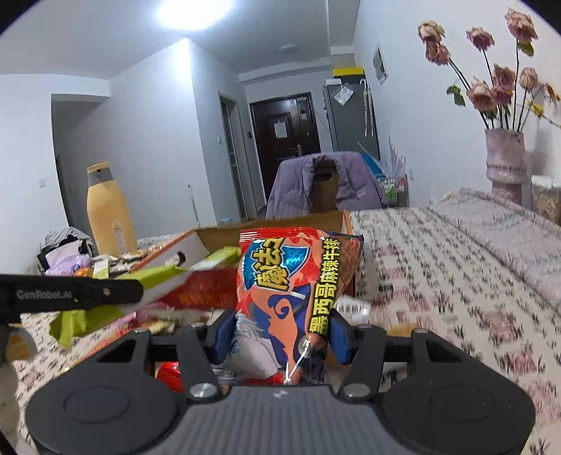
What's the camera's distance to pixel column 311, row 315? 5.1in from the camera.
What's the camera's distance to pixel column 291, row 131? 175.9in from the camera.
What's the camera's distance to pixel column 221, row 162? 126.2in from the camera.
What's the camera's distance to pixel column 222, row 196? 124.9in from the camera.
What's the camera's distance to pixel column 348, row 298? 10.2in from the camera.
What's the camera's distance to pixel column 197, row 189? 111.9in from the camera.
